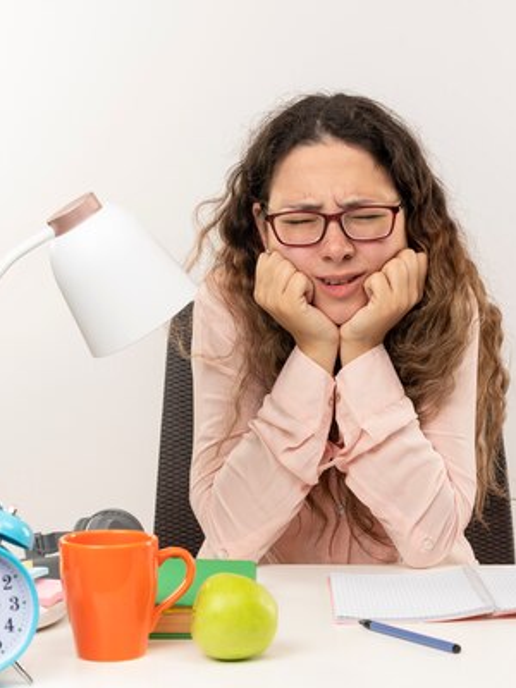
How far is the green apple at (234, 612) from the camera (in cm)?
112.2
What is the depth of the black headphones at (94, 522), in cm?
145.5
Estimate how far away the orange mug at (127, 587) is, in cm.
112.2
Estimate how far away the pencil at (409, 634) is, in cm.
120.4
